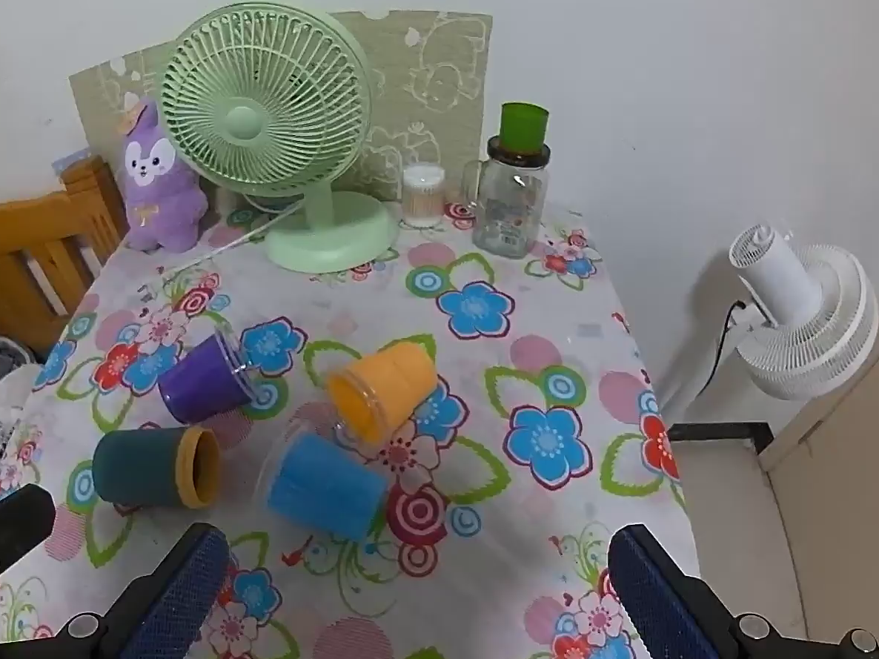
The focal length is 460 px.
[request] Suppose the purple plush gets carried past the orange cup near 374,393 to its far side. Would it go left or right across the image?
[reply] right
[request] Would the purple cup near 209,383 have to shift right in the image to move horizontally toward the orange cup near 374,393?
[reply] yes
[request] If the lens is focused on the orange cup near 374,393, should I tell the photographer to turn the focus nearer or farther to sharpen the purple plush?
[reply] farther
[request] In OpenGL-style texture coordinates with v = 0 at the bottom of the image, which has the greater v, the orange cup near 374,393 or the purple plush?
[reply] the purple plush
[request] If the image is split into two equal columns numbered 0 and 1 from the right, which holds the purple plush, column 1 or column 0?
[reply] column 1
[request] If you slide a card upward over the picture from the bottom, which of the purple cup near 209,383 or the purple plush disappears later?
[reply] the purple plush
